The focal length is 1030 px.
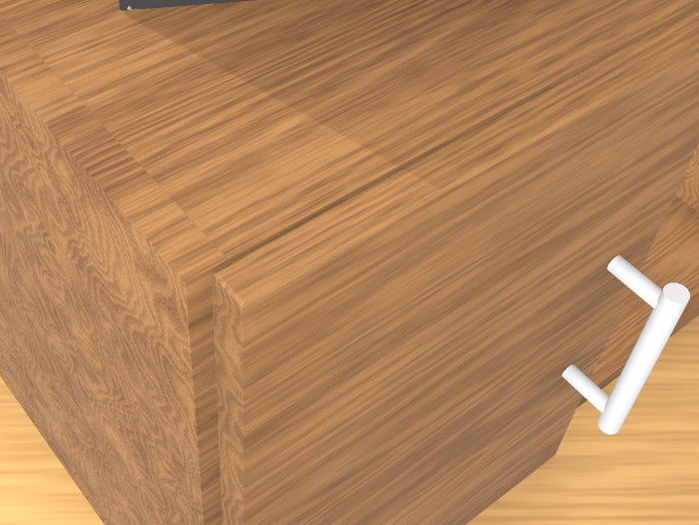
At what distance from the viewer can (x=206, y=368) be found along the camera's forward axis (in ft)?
0.977

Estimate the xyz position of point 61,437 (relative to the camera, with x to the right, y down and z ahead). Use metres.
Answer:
(-0.150, 0.091, 0.531)

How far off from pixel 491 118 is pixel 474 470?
0.241 m

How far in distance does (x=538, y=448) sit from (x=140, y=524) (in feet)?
0.722

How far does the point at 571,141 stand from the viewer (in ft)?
1.071

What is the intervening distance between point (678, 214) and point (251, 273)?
1.699 ft

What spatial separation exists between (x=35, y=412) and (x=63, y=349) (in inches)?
6.12

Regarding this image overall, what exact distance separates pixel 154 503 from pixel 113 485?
62 millimetres

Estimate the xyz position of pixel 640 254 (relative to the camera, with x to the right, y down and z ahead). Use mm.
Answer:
(128, -4, 452)

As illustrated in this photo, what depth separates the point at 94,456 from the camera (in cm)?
48.0

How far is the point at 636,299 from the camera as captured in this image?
0.664 m

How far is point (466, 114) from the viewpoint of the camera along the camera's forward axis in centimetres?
31.3

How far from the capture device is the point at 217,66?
31.8 cm

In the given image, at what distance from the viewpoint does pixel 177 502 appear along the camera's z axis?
1.268 feet

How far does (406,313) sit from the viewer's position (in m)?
0.329

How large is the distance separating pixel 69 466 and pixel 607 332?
0.293 m

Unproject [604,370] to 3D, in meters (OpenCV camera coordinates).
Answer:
(0.155, 0.066, 0.626)

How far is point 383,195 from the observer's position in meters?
0.288
